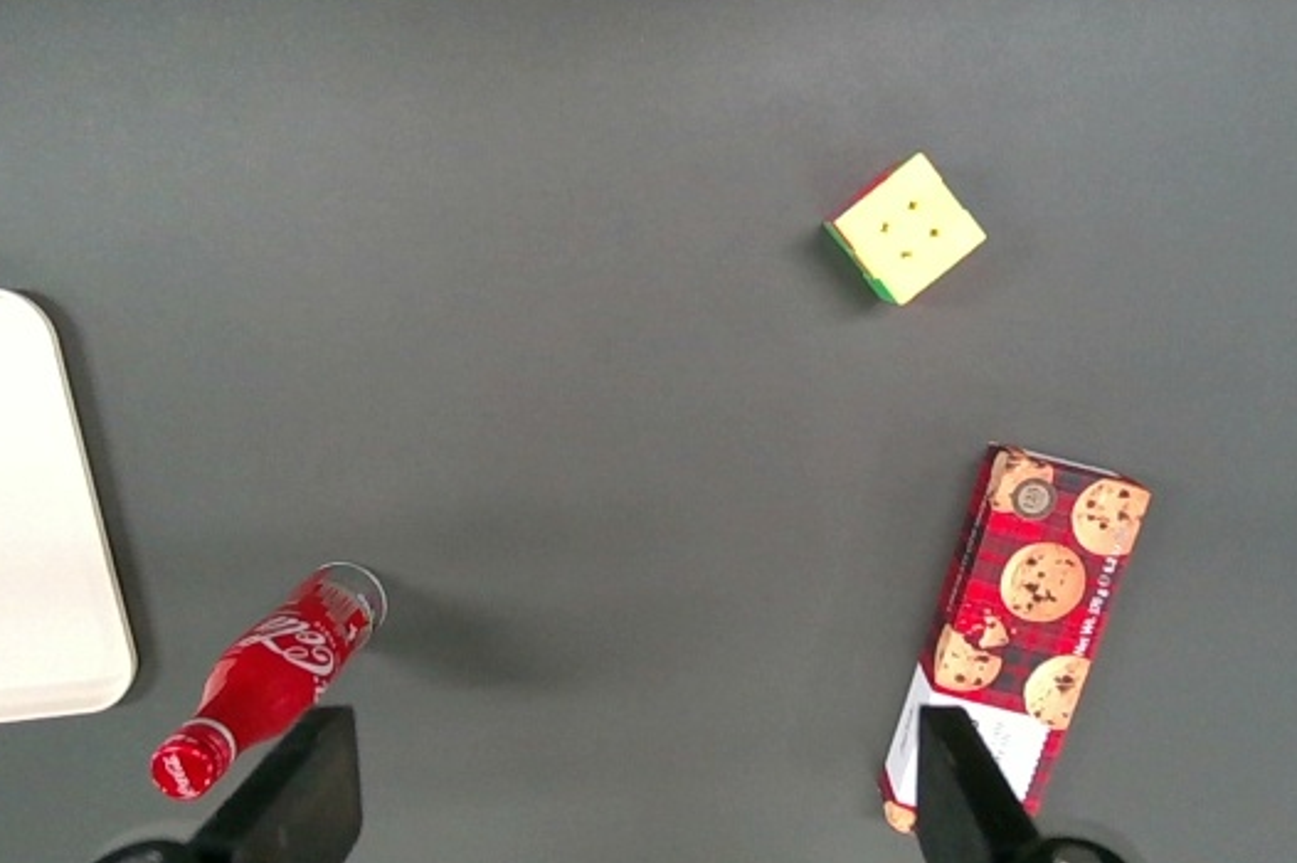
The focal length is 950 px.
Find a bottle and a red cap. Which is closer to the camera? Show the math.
Bottle: at (272, 674), depth ≈ 46.9 cm
Red cap: at (191, 760), depth ≈ 41.0 cm
Depths: 41.0 < 46.9
Closer to the camera: red cap
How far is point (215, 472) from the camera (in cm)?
57.4
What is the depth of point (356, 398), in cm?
56.5
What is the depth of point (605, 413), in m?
0.565
